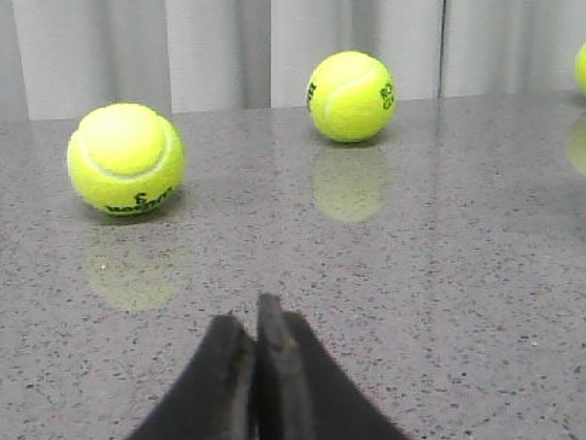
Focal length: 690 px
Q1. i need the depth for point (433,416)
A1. approx. 24.3 centimeters

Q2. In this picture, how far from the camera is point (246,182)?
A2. approx. 46.0 centimeters

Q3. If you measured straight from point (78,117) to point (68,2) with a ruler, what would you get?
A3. approx. 10.4 centimeters

